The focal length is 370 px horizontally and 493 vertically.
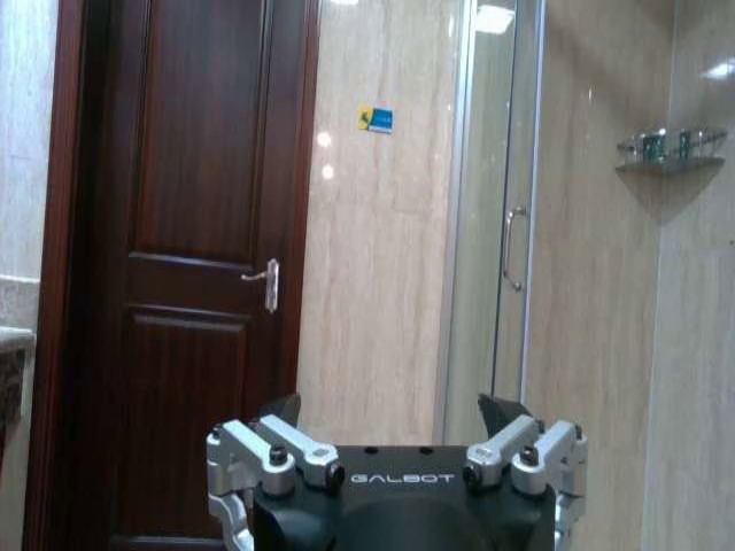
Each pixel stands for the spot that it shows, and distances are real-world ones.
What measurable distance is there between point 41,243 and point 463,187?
4.565ft

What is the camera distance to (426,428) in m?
1.326

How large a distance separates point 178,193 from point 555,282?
1.400m

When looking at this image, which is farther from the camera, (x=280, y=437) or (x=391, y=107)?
(x=391, y=107)

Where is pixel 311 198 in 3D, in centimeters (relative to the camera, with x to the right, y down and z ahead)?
(-20.5, -22.0, 128.0)

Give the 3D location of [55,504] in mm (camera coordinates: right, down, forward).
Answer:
(-1019, 537, 1184)

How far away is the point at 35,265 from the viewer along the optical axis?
3.796 ft

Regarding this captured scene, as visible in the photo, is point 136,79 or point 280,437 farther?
point 136,79

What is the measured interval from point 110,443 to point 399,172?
48.48 inches

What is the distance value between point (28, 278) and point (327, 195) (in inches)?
37.88

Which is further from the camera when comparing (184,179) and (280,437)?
(184,179)

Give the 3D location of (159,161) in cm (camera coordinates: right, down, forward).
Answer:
(-75.0, -32.2, 129.8)

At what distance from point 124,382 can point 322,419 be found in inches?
27.35

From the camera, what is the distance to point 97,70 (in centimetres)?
122.4

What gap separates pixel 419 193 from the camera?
1.332 meters

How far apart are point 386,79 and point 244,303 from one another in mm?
793

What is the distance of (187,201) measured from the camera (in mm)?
1311

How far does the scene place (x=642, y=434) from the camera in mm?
1430

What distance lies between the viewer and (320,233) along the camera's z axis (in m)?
1.280

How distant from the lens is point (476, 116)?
131.0 cm

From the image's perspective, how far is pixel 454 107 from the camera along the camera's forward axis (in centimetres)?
135.6
